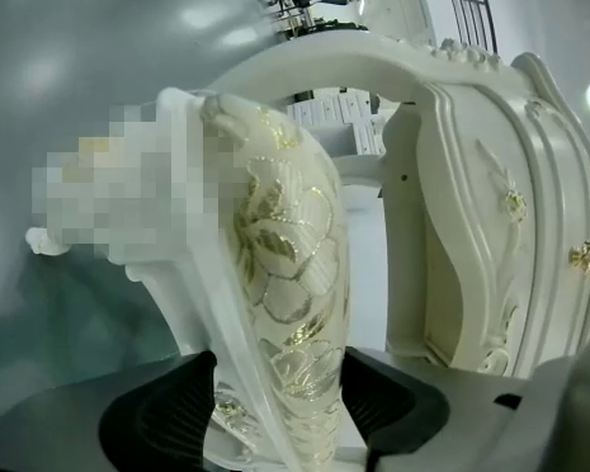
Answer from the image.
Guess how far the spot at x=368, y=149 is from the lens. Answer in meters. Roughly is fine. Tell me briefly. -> Somewhere near 1.5 m.
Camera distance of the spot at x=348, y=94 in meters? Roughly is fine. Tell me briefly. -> 1.6 m or so.
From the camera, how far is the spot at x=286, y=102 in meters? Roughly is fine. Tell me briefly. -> Estimated at 1.8 m.
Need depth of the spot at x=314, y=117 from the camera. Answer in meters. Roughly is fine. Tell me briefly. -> Looks like 1.7 m.
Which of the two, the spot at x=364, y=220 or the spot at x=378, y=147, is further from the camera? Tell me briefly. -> Probably the spot at x=364, y=220.
